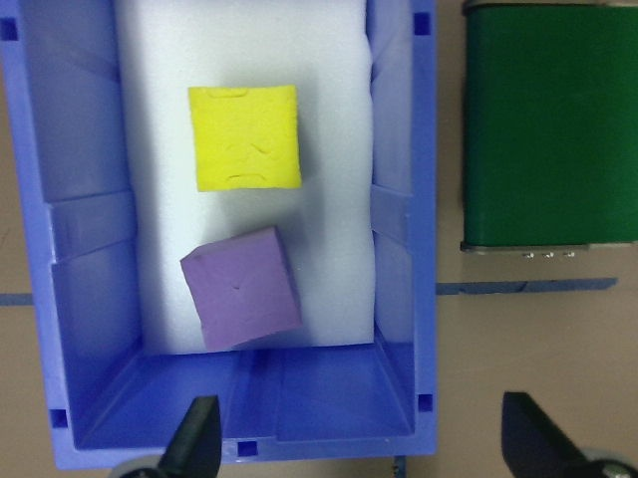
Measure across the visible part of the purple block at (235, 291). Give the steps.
True size ≈ 5.8 cm
Edge pixels: (194, 304), (289, 275)
Size in pixels = √((289 - 194)² + (304 - 275)²) = 99 px
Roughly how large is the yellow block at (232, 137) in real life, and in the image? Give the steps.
True size ≈ 5.7 cm
Edge pixels: (195, 139), (297, 136)
Size in pixels = √((297 - 195)² + (139 - 136)²) = 102 px
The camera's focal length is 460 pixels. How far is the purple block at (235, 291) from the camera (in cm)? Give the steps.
Distance = focal length × true size / size in pixels = 460 × 5.8 / 99 = 26.9 cm
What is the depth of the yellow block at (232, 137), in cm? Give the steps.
Distance = focal length × true size / size in pixels = 460 × 5.7 / 102 = 25.7 cm
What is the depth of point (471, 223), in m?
0.302
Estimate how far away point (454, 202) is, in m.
0.362
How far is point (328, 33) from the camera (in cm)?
31.0
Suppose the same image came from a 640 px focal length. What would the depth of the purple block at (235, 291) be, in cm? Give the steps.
Distance = focal length × true size / size in pixels = 640 × 5.8 / 99 = 37.5 cm
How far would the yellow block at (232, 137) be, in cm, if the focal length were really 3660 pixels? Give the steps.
Distance = focal length × true size / size in pixels = 3660 × 5.7 / 102 = 204.5 cm
